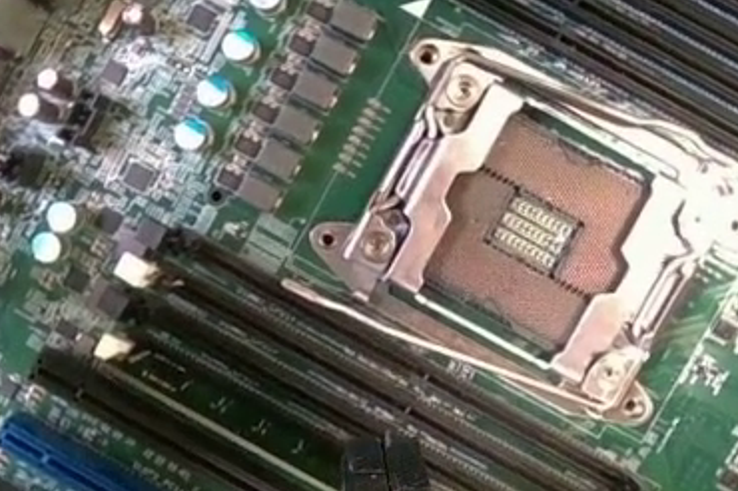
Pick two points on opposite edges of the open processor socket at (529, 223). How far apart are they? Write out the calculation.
Physical size ≈ 8.2 cm
Edges: (397, 157), (679, 298)
Size in the image = sqrt((679 - 397)^2 + (298 - 157)^2) = 315 px
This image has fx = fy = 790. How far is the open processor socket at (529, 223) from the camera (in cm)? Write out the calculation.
Distance = focal length * physical size / size in the image = 790 * 8.2 / 315 = 20.6 cm
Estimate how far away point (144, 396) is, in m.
0.215
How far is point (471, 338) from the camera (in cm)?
20.9
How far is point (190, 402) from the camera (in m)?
0.207
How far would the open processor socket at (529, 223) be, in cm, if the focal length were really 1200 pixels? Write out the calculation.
Distance = focal length * physical size / size in the image = 1200 * 8.2 / 315 = 31.2 cm
